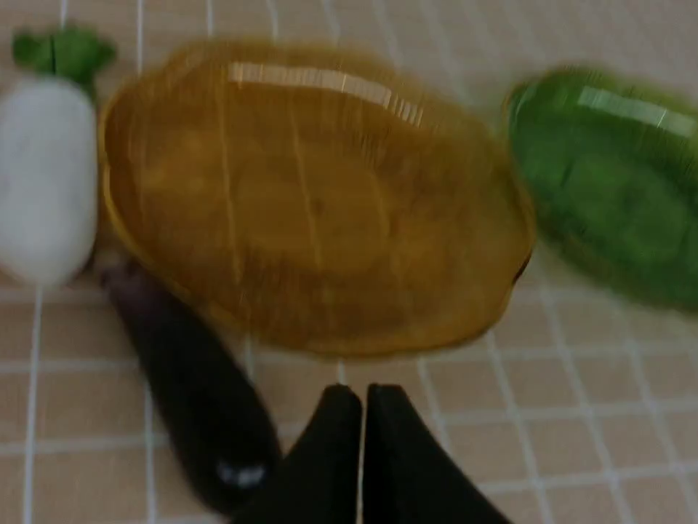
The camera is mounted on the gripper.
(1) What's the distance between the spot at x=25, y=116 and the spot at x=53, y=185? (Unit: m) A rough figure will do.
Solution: The distance is about 0.05 metres.
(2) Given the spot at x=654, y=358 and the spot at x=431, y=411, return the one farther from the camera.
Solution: Looks like the spot at x=654, y=358.
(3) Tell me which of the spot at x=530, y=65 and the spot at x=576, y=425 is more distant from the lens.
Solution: The spot at x=530, y=65 is deeper.
